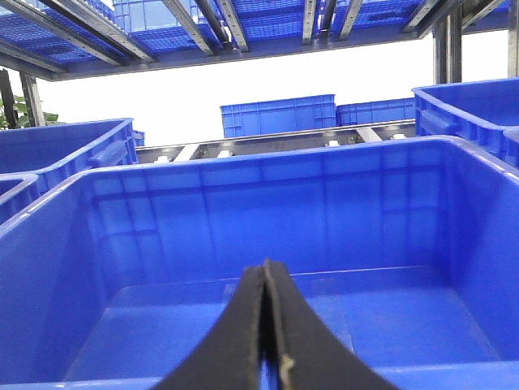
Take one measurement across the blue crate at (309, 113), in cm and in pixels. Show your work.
Real span ≈ 41.3 cm
Edges: (223, 122), (334, 110)
Span in pixels = √((334 - 223)² + (122 - 110)²) = 112 px
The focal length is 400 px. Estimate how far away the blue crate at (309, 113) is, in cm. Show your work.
Depth = focal length × real span / span in pixels = 400 × 41.3 / 112 = 147.5 cm
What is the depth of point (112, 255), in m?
0.491
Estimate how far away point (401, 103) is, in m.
1.769
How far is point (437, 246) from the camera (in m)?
0.465
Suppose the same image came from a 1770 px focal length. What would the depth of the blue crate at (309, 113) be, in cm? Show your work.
Depth = focal length × real span / span in pixels = 1770 × 41.3 / 112 = 652.7 cm
